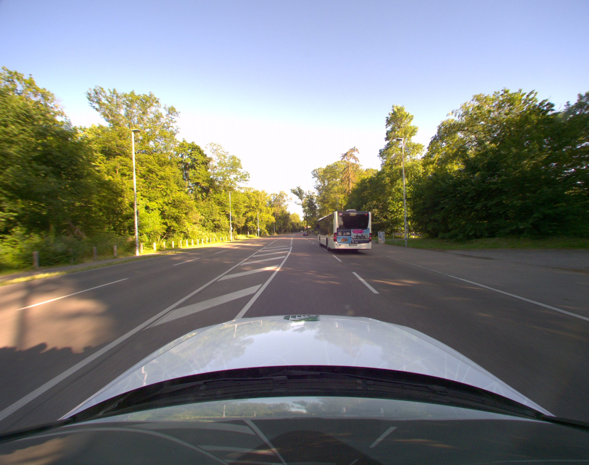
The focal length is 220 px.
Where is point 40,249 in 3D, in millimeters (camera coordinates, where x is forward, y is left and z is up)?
(12174, 14245, -987)

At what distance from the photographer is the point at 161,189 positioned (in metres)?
27.7

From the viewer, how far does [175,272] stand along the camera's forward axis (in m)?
8.33

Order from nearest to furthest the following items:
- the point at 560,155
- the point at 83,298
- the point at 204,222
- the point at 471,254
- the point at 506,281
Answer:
1. the point at 83,298
2. the point at 506,281
3. the point at 471,254
4. the point at 560,155
5. the point at 204,222

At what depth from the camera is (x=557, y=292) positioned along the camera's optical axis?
5.25 meters

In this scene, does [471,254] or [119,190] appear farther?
[119,190]

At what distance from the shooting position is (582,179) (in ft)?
51.2

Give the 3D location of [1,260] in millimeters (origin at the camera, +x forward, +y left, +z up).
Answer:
(10261, 13821, -1371)

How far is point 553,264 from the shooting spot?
9.19 metres

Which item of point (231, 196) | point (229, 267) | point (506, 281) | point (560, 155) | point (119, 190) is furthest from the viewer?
point (231, 196)

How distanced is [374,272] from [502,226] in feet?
54.3

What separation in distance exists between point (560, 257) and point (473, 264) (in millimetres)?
4767

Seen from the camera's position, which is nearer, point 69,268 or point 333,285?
point 333,285

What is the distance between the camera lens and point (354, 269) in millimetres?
8701

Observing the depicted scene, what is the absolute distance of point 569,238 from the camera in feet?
43.4

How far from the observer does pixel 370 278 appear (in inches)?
277

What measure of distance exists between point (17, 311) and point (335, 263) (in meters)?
9.38

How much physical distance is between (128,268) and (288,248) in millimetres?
12358

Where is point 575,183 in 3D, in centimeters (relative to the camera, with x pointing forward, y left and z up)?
(1566, -1972, 334)

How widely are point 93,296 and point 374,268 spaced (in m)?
8.74

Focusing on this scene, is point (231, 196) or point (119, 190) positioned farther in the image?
point (231, 196)

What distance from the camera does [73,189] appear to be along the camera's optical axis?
1465cm

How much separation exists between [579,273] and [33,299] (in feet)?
52.0
